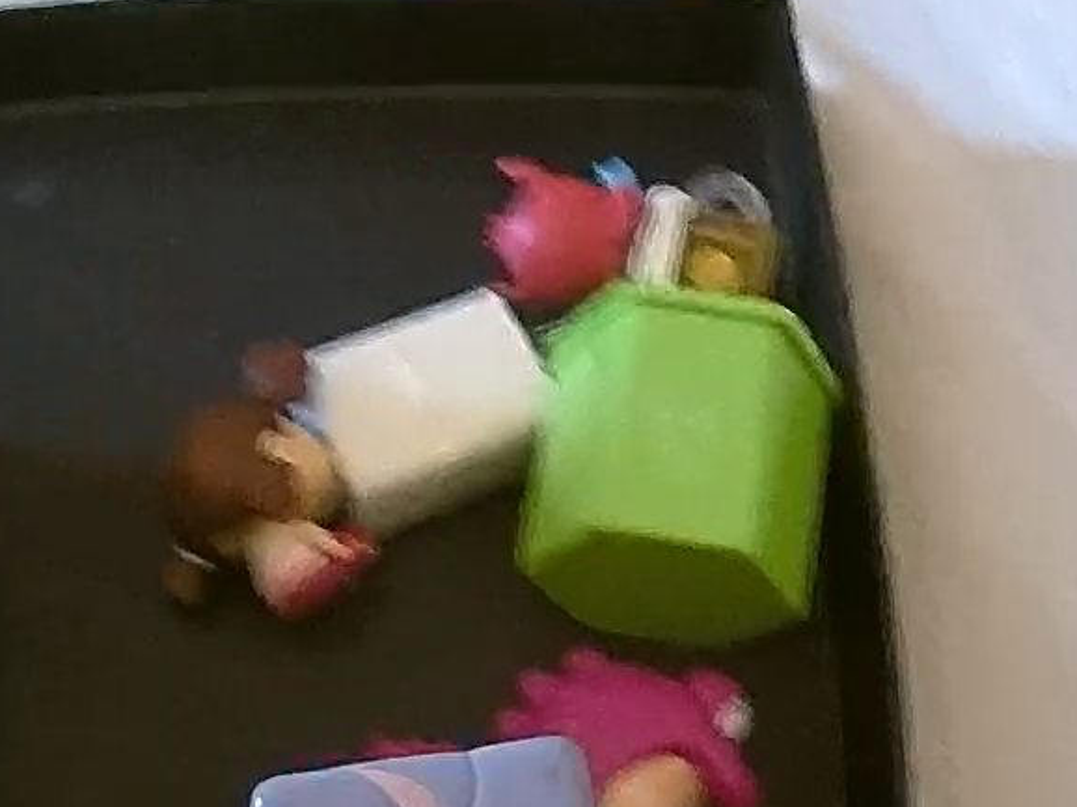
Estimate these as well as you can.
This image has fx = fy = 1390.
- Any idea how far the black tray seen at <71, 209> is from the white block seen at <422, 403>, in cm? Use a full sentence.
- The distance separating the black tray seen at <71, 209> and the white block seen at <422, 403> is roughly 12.0 cm.
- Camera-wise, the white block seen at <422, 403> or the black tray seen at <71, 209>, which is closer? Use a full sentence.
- Looking at the white block seen at <422, 403> and the black tray seen at <71, 209>, the camera sits closer to the white block.
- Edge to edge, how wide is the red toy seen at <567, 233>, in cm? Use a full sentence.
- A gripper closing on the red toy seen at <567, 233> needs an opening of about 3.0 cm.
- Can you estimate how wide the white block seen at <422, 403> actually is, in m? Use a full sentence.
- Edge to edge, the white block seen at <422, 403> spans 0.045 m.
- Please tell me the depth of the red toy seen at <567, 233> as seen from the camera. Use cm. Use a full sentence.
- The red toy seen at <567, 233> is at a depth of 28.2 cm.
